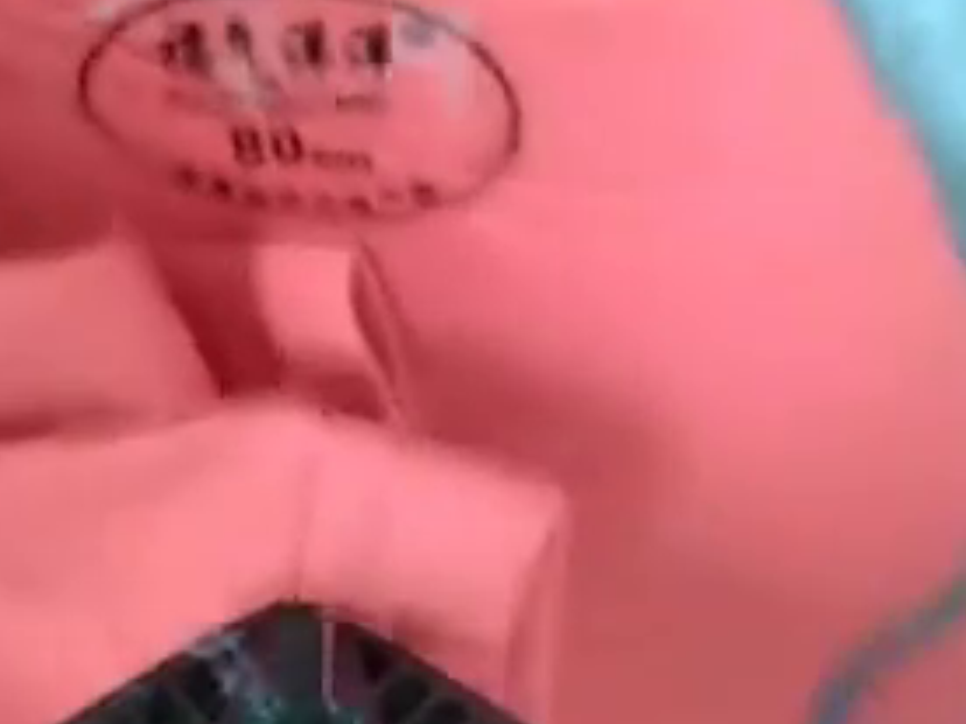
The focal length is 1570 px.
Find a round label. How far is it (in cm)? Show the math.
Location: (271, 99)
Edges: (82, 99), (512, 99)
Apparent span = 512 - 82 = 430 px
Actual span ≈ 3.3 cm
Distance from the camera = focal length · actual span / apparent span = 1570 · 3.3 / 430 = 12.0 cm
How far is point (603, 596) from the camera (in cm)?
14.4
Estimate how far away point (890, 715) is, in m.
0.151
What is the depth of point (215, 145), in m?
0.122
